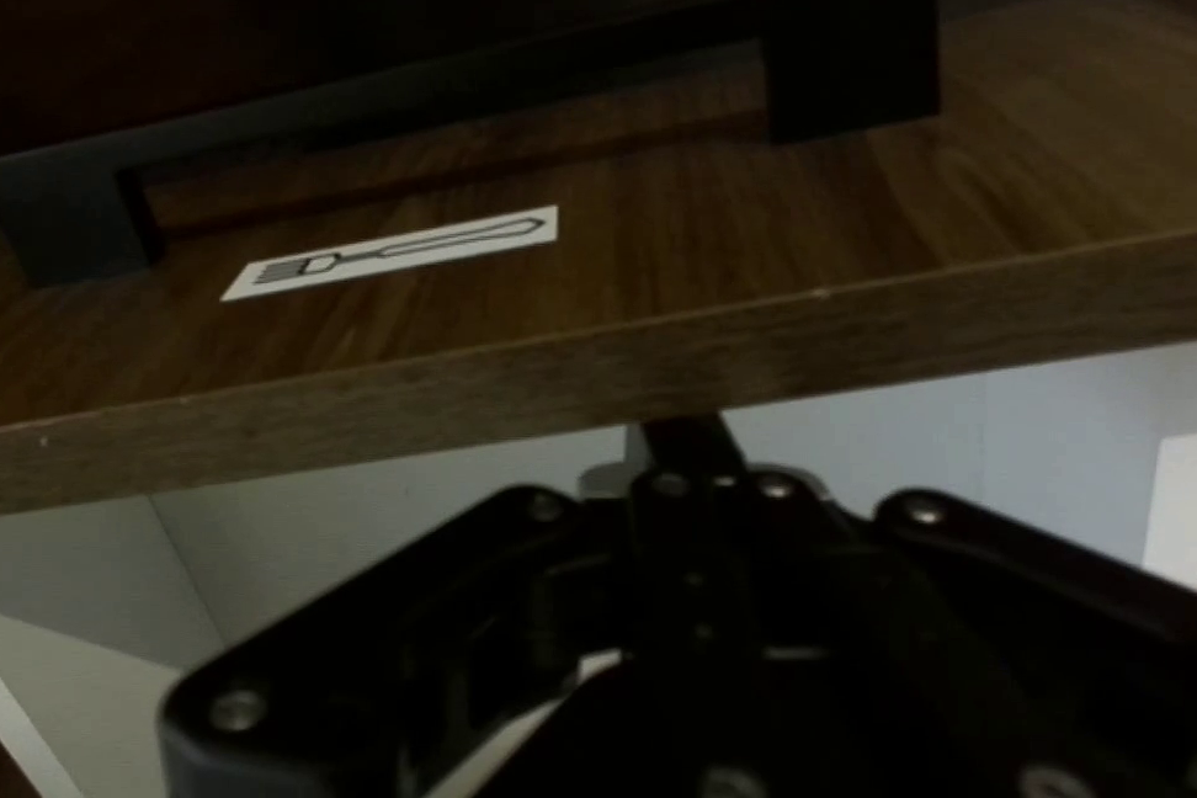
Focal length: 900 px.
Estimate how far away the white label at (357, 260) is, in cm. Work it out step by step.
Actual span ≈ 7.3 cm
Endpoints: (229, 285), (558, 222)
Span in pixels = √((558 - 229)² + (285 - 222)²) = 335 px
Depth = focal length · actual span / span in pixels = 900 · 7.3 / 335 = 19.6 cm
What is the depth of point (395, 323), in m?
0.162
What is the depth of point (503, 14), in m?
0.866
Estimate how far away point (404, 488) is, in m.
0.302
